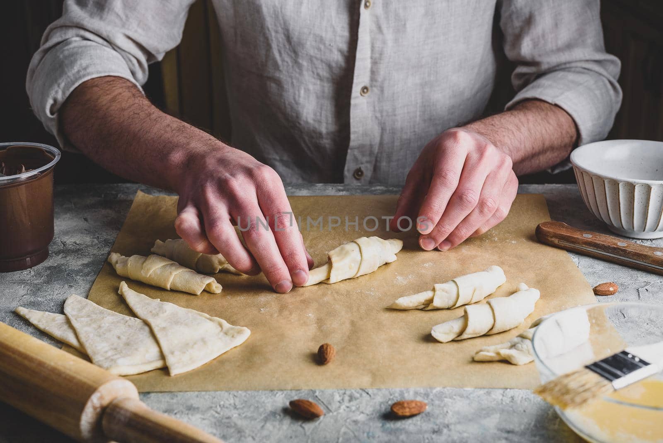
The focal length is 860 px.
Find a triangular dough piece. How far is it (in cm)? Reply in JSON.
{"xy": [184, 331], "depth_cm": 69.9}
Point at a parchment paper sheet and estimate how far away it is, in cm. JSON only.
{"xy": [355, 307], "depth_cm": 74.8}
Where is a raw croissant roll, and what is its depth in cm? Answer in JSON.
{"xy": [550, 343], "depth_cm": 62.3}
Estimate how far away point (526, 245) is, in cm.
84.2
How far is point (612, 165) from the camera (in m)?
0.893
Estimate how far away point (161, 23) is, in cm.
99.7
